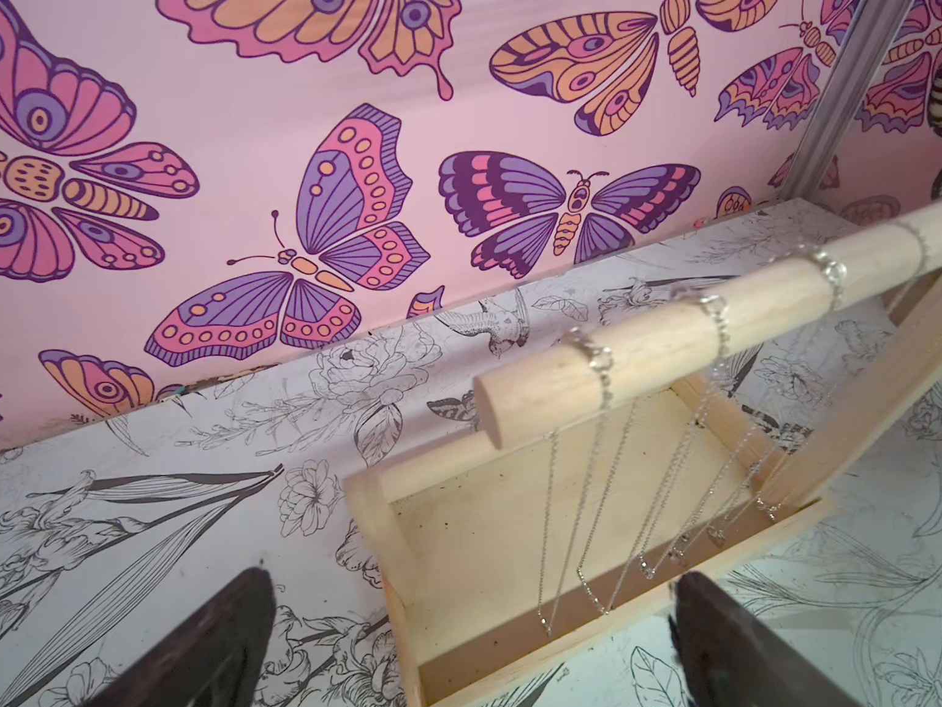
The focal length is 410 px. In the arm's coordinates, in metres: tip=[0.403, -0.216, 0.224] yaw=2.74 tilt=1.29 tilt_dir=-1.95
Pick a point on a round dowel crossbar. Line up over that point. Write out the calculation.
Round dowel crossbar: at (656, 337)
Spot straight below the gripper: below the picture
Gap right in the picture ~ 0.047 m
Gap up in the picture ~ 0.043 m
Picture right, in the arm's axes = (cos(yaw), sin(yaw)) = (cos(2.74), sin(2.74)) = (-0.920, 0.391)
Picture up, in the arm's axes = (-sin(yaw), cos(yaw)) = (-0.391, -0.920)
Move = gap right * picture right + gap up * picture up = 0.047 * (-0.920, 0.391) + 0.043 * (-0.391, -0.920) = (-0.060, -0.021) m
Target = tip + move = (0.403, -0.216) + (-0.060, -0.021) = (0.343, -0.237) m
Length of the move = sqrt((-0.060)**2 + (-0.021)**2) = 0.064 m
Lined up before moving (within 0.02 m)? 0.064 >= 0.02, so no
